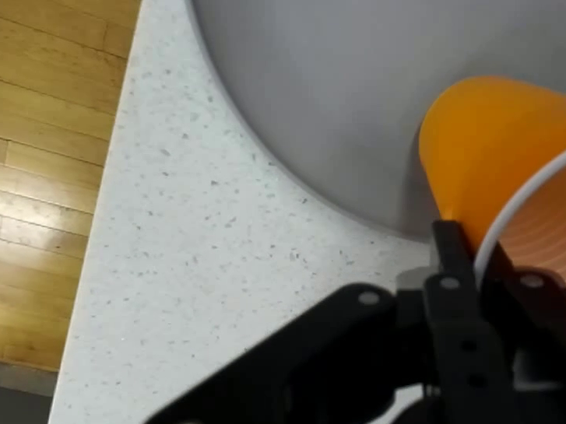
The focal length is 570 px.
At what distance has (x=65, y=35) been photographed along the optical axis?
1089mm

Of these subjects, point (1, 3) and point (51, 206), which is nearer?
point (1, 3)

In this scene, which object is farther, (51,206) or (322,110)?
(51,206)

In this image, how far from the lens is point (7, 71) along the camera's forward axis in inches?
44.38

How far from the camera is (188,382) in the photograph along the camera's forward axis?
0.333m

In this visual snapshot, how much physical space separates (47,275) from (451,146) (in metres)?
1.316

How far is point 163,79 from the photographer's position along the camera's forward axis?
0.809 feet

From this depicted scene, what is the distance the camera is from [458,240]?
0.145 m

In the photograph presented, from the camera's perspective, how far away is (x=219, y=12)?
0.222 meters

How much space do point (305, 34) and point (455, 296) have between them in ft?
0.492

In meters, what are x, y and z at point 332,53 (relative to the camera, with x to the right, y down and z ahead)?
(0.021, -0.067, 0.236)

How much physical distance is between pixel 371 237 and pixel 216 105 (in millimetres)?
101

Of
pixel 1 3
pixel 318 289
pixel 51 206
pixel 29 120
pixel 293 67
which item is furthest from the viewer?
pixel 51 206

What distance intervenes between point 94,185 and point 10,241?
237 mm

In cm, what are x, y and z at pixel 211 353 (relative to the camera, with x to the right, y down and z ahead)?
(-3.8, 7.8, 32.3)

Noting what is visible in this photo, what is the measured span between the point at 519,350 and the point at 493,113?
0.089m

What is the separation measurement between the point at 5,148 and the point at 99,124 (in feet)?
0.629

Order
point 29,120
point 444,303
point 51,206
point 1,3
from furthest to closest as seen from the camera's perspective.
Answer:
point 51,206 > point 29,120 > point 1,3 > point 444,303

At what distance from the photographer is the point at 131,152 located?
0.863ft

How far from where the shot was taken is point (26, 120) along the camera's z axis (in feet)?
3.857

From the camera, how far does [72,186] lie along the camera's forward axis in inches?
49.08

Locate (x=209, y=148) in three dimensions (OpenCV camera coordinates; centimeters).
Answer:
(-3.2, -2.9, 26.2)

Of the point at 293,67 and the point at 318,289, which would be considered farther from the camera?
the point at 318,289
